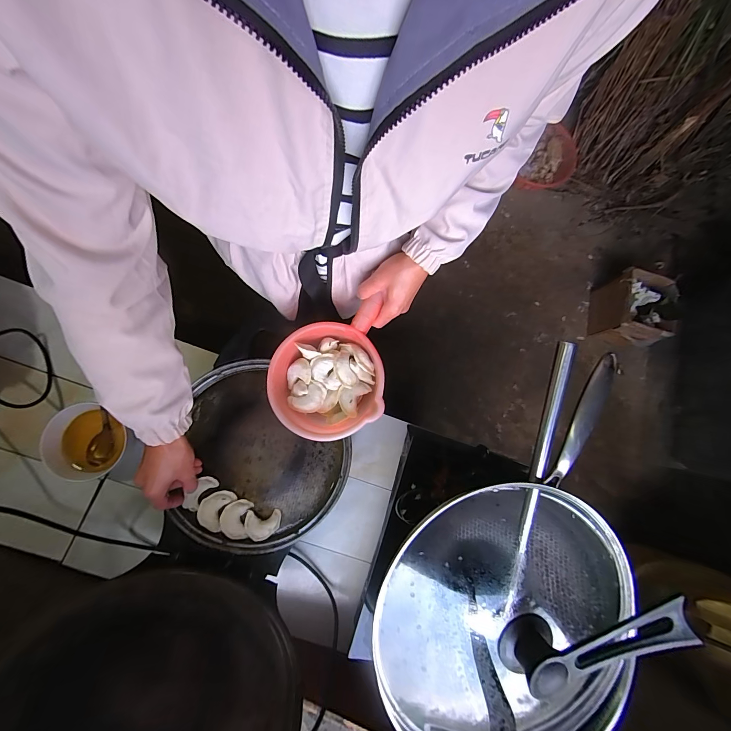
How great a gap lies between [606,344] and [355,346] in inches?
55.41

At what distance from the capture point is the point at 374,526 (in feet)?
2.077

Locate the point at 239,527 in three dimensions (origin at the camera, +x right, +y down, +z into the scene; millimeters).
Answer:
(-215, 276, 552)

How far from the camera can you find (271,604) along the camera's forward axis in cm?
49.2

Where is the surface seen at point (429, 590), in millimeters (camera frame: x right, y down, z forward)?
(75, 263, 380)

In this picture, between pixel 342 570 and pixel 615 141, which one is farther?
pixel 615 141

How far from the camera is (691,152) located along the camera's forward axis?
1.448m

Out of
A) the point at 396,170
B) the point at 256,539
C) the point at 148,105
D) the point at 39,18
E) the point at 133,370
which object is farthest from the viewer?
the point at 256,539

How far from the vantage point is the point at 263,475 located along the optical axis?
0.581 metres

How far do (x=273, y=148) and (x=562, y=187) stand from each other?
6.334ft

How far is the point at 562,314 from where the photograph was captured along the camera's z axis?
1548mm

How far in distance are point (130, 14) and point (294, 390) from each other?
0.439m

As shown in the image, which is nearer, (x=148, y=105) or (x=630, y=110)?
(x=148, y=105)

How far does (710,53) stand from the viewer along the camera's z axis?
4.301 ft

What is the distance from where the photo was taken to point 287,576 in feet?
2.000

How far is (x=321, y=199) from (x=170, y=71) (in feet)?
0.392

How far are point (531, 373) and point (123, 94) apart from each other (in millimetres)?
1596

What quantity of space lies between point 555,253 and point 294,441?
1610 millimetres

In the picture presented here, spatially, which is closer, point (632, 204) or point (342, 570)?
point (342, 570)

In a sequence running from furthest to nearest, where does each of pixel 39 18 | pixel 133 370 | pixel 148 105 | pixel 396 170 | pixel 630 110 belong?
1. pixel 630 110
2. pixel 133 370
3. pixel 396 170
4. pixel 148 105
5. pixel 39 18

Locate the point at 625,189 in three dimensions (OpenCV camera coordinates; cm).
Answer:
(125.5, -85.0, 156.7)

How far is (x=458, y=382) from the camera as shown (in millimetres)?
1447

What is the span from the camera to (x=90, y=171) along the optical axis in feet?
0.759
